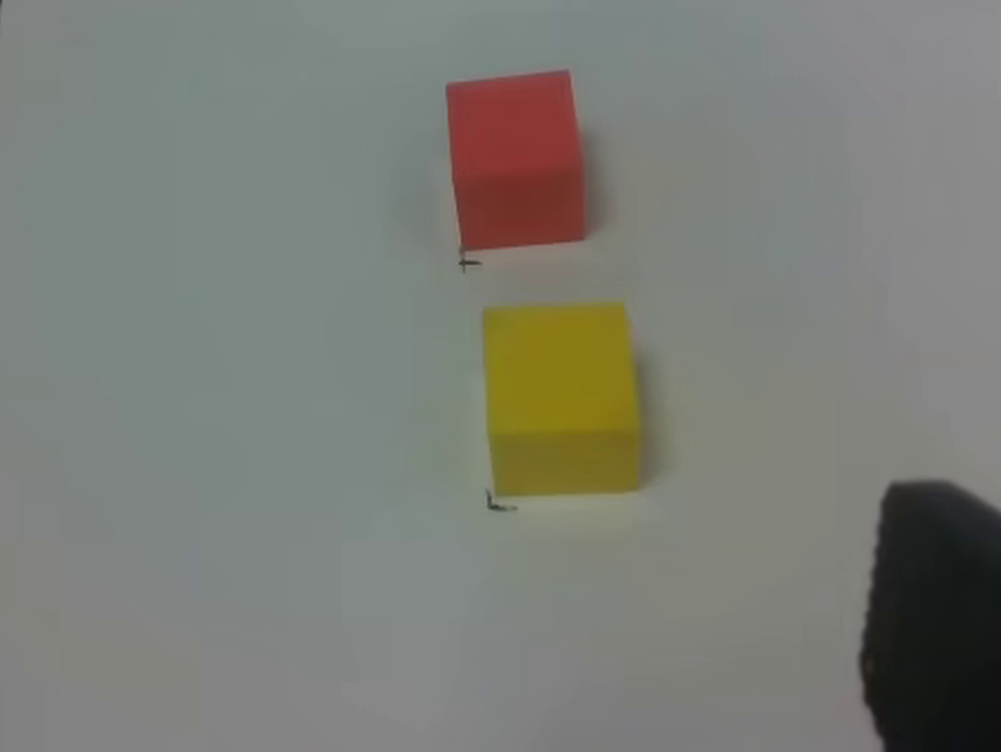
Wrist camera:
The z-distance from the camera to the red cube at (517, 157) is 41 cm.
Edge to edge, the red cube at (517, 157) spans 4 cm.
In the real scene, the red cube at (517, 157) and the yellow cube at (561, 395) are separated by 8 cm, point to point.
